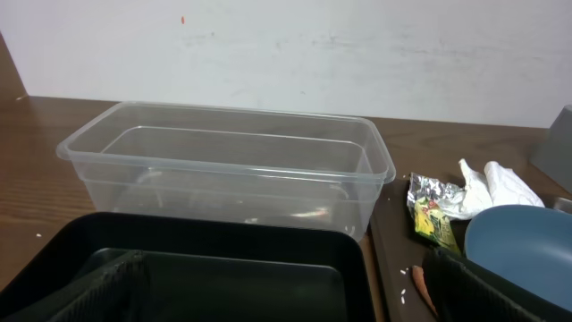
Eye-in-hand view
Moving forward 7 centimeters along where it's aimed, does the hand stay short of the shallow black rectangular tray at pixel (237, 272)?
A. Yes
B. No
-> A. Yes
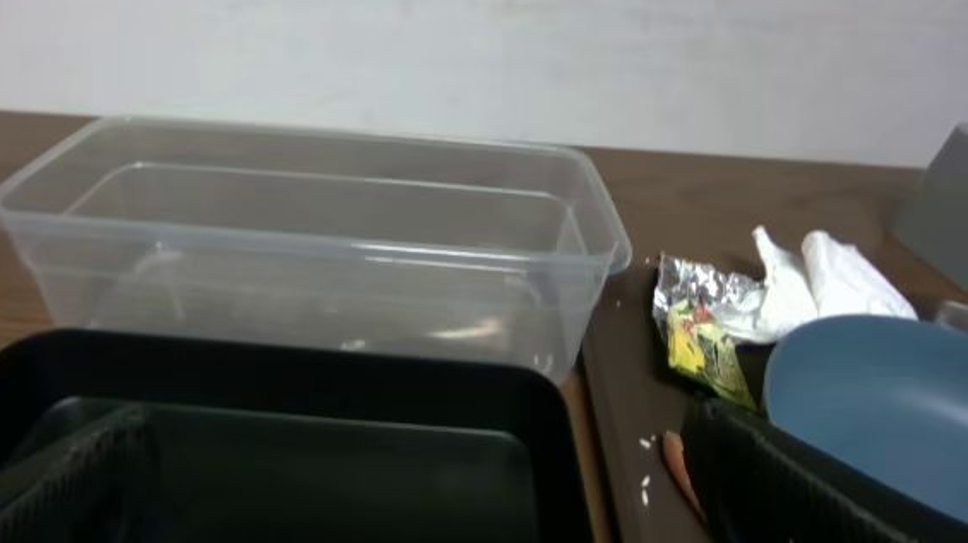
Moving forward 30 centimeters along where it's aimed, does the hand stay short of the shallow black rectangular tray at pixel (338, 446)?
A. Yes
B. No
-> B. No
